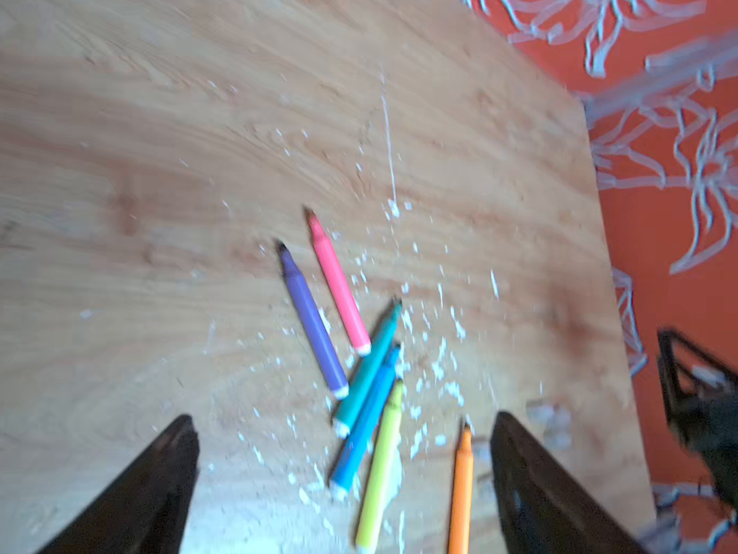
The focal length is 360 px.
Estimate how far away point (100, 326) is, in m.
0.22
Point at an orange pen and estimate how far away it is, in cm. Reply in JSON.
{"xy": [463, 457], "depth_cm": 35.0}
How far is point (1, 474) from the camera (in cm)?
18.2
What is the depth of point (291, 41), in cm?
35.2
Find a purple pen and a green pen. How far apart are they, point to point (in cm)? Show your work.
Purple pen: at (320, 341), depth ≈ 28.6 cm
Green pen: at (348, 410), depth ≈ 28.6 cm
Difference in the image plane ≈ 5.6 cm
Depth difference = 28.6 − 28.6 = 0.0 cm
Straight-line distance = √(difference in the image plane² + depth difference²) = √(5.6² + 0.0²) = 5.6 cm
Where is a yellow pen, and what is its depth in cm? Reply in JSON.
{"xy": [377, 488], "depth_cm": 28.7}
